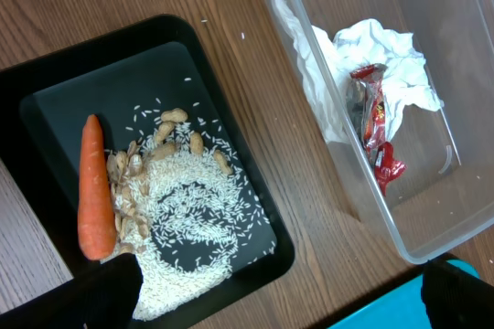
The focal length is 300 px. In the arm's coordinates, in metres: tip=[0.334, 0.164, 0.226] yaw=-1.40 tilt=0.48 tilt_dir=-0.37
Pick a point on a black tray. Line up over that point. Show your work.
Black tray: at (35, 94)
Going straight down, the gripper lands at: (227, 186)
Error right in the picture ≈ -0.176 m
Error up in the picture ≈ 0.090 m
Picture right, in the arm's axes = (cos(yaw), sin(yaw)) = (cos(-1.40), sin(-1.40)) = (0.170, -0.985)
Picture up, in the arm's axes = (-sin(yaw), cos(yaw)) = (0.985, 0.170)
Move = error right * picture right + error up * picture up = -0.176 * (0.170, -0.985) + 0.090 * (0.985, 0.170) = (0.059, 0.189) m
New position = tip + move = (0.334, 0.164) + (0.059, 0.189) = (0.393, 0.353) m
Distance to move = sqrt(0.059^2 + 0.189^2) = 0.198 m
Lined up to begin with (within 0.02 m)? 0.198 >= 0.02, so no
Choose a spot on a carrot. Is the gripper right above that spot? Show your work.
Carrot: at (97, 233)
Going straight down, the gripper lands at: (227, 186)
Error right in the picture ≈ -0.119 m
Error up in the picture ≈ -0.037 m
Picture right, in the arm's axes = (cos(yaw), sin(yaw)) = (cos(-1.40), sin(-1.40)) = (0.170, -0.985)
Picture up, in the arm's axes = (-sin(yaw), cos(yaw)) = (0.985, 0.170)
Move = error right * picture right + error up * picture up = -0.119 * (0.170, -0.985) + (-0.037) * (0.985, 0.170) = (-0.057, 0.111) m
New position = tip + move = (0.334, 0.164) + (-0.057, 0.111) = (0.277, 0.275) m
Distance to move = sqrt((-0.057)^2 + 0.111^2) = 0.125 m
Lined up (within 0.02 m)? 0.125 >= 0.02, so no
